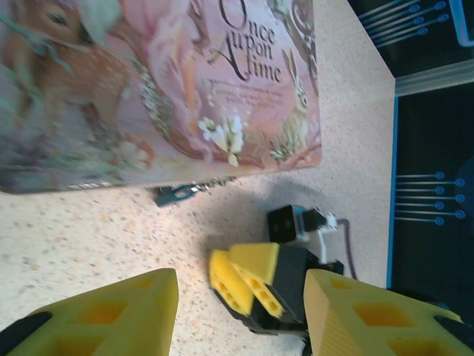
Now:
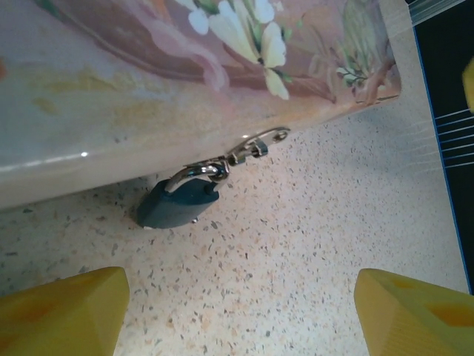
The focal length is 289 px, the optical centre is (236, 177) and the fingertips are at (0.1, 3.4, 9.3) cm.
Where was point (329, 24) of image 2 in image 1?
[273, 129]
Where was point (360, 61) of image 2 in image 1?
[289, 147]
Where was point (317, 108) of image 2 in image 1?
[250, 170]
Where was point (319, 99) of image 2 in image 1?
[253, 166]
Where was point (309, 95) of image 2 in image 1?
[248, 164]
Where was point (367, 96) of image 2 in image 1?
[287, 166]
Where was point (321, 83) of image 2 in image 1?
[258, 159]
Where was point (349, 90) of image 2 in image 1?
[275, 162]
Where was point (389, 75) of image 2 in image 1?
[311, 153]
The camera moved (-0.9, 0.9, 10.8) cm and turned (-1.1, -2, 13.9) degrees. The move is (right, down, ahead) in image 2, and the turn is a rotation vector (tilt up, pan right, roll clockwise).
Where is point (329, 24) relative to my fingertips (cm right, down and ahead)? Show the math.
Same point in image 1: (273, 129)
Lens distortion: small
Without the rotation = (273, 129) rotated by (1.1, 2, -13.9) degrees = (270, 114)
Parallax in y = 114 - 24 = 90 px
Pixels from centre = 114 - 177 = -63 px
Depth = (focal length × move down - pixels from centre × move ahead) / parallax = (289 × 0.9 - (-63) × 10.8) / 90 = (260.1 - (-680.4)) / 90 = 940.5 / 90 = 10.4 cm
Right of the camera = (x - centre x) × depth / focal length = (329 - 236) × 10.4 / 289 = 3.3 cm
Down from the camera = (y - centre y) × depth / focal length = (24 - 177) × 10.4 / 289 = -5.5 cm
Offset = (right, down, depth) - fingertips = (3.3, -5.5, 10.4) - (0.1, 3.4, 9.3) = (3.2, -8.9, 1.1) cm
Between the fingers? no
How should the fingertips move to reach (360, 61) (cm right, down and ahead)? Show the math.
Same point in image 1: (289, 147)
Lens distortion: small
Without the rotation = (289, 147) rotated by (1.1, 2, -13.9) degrees = (290, 128)
Parallax in x = 290 - 360 = -70 px
Pixels from centre = 290 - 236 = 54 px
Depth = (focal length × move right - pixels from centre × move ahead) / parallax = (289 × (-0.9) - 54 × 10.8) / (-70) = (-260.1 - 583.2) / (-70) = -843.3 / (-70) = 12.0 cm
Right of the camera = (x - centre x) × depth / focal length = (360 - 236) × 12.0 / 289 = 5.1 cm
Down from the camera = (y - centre y) × depth / focal length = (61 - 177) × 12.0 / 289 = -4.8 cm
Offset = (right, down, depth) - fingertips = (5.1, -4.8, 12.0) - (0.1, 3.4, 9.3) = (5.0, -8.2, 2.7) cm
Between the fingers? no
